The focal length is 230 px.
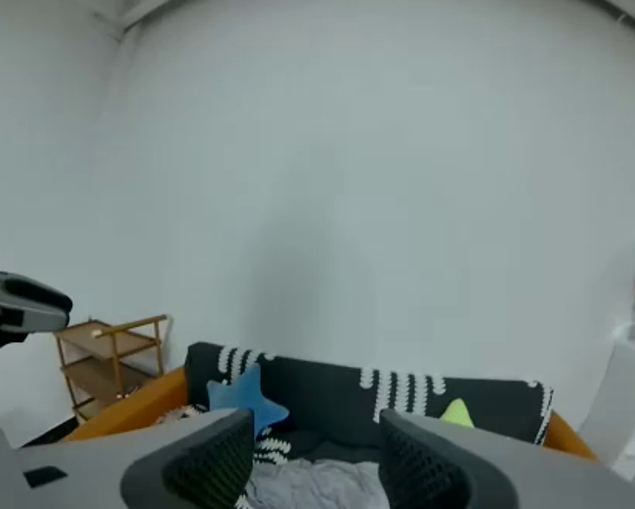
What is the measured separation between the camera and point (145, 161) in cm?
110.9

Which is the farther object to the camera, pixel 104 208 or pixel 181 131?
pixel 104 208

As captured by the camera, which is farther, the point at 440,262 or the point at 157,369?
the point at 157,369

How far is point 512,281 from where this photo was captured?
678 millimetres

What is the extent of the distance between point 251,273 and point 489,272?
901 millimetres

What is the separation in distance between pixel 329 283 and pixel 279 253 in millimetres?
226

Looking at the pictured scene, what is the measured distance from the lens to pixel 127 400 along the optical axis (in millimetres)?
665

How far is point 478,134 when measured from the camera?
713mm

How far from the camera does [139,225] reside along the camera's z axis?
112.2 cm

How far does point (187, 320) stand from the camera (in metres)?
1.03

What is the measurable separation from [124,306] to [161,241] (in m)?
0.56

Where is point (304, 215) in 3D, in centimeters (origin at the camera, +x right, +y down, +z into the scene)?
(-4.9, -14.9, 87.6)

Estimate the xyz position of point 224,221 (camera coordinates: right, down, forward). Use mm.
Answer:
(-401, -150, 969)

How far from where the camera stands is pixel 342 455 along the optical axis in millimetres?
646

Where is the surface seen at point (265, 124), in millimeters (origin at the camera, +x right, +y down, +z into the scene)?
(-210, -546, 915)

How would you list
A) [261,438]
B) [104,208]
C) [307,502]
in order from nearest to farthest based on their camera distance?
[307,502] → [261,438] → [104,208]

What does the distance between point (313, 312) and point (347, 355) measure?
0.700ft

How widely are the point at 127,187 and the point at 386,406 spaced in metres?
1.75

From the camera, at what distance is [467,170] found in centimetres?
72.7

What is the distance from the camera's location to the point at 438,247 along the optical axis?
2.471ft

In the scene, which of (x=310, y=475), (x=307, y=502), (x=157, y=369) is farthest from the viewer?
(x=157, y=369)

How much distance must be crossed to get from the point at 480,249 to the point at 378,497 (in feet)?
2.85

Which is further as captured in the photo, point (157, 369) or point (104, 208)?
point (104, 208)
